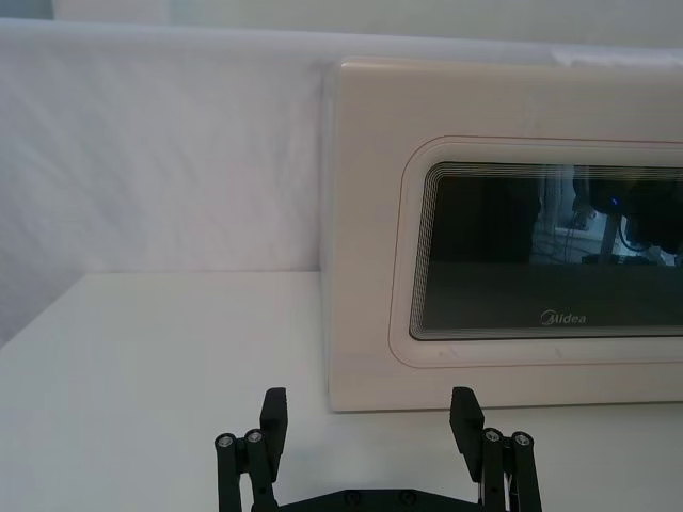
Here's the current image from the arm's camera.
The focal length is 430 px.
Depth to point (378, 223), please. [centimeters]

The depth is 25.6 cm.

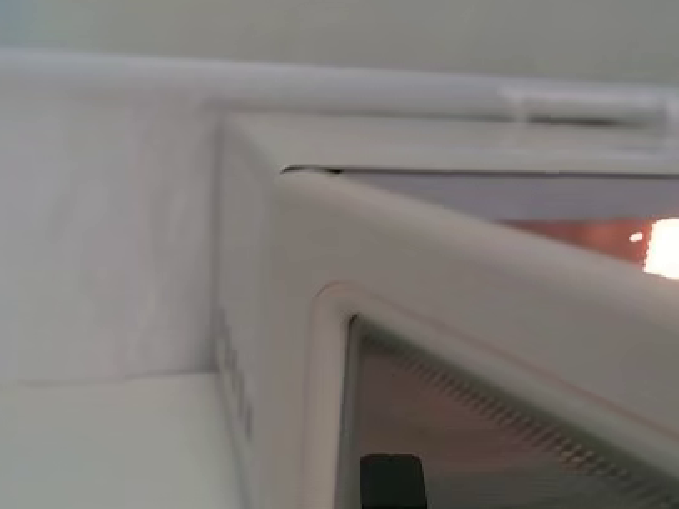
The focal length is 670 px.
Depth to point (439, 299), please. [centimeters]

The depth is 25.6 cm.

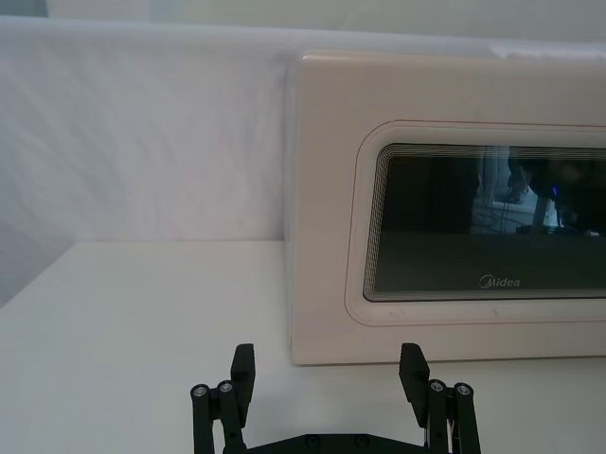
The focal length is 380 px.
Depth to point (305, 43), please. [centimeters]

The depth is 47.8 cm.

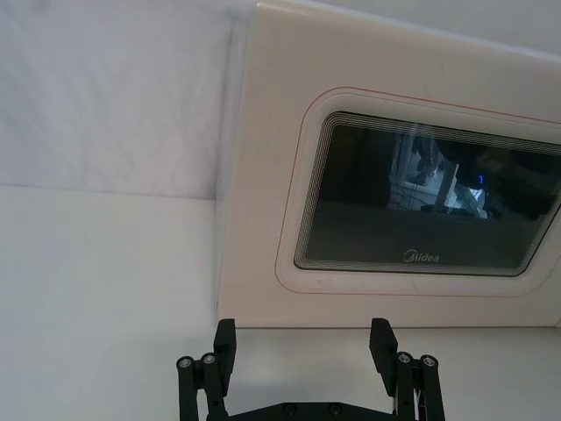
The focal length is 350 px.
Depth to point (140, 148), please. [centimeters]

The depth is 49.1 cm.

